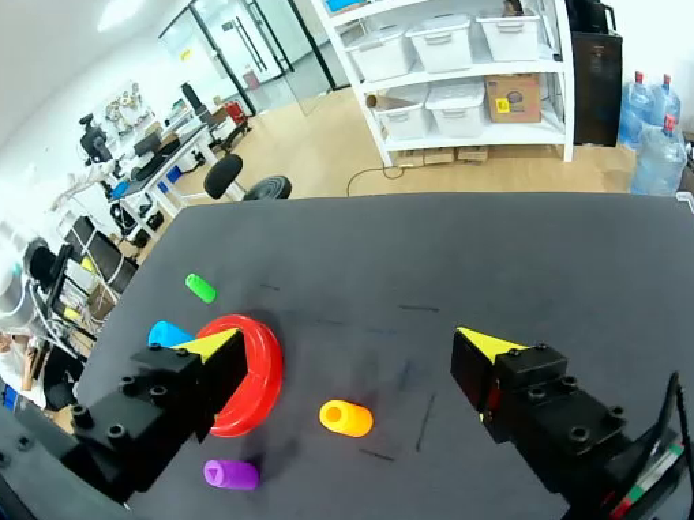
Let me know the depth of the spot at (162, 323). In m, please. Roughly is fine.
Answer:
Approx. 0.3m
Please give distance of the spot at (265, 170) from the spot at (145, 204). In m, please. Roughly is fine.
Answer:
Approx. 1.7m
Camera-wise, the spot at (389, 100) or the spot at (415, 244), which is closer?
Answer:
The spot at (415, 244)
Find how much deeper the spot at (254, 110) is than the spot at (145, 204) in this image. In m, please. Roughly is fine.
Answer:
Approx. 0.9m
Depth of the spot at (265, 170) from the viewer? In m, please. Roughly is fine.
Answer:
Approx. 2.4m
